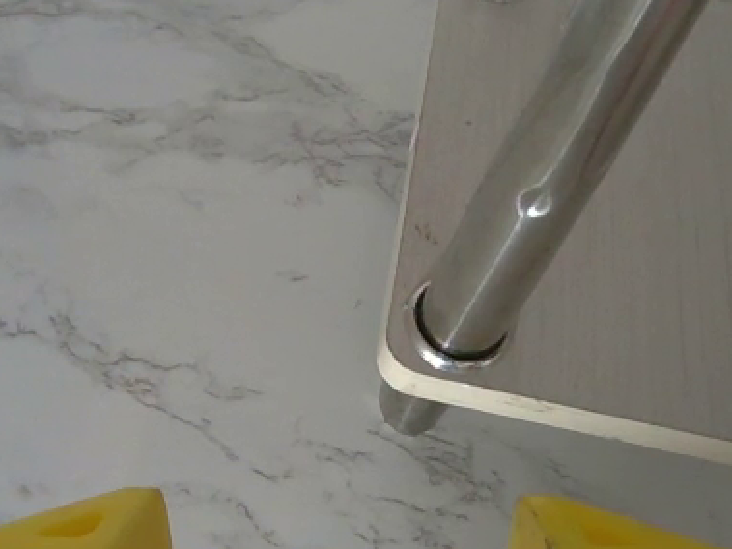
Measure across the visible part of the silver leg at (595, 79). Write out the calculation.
Physical size ≈ 1.8 cm
Edge pixels: (554, 55), (643, 107)
Size in pixels = √((643 − 554)² + (107 − 55)²) = 103 px
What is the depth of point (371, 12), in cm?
37.5
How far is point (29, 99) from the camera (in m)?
0.320
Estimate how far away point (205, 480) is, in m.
0.252
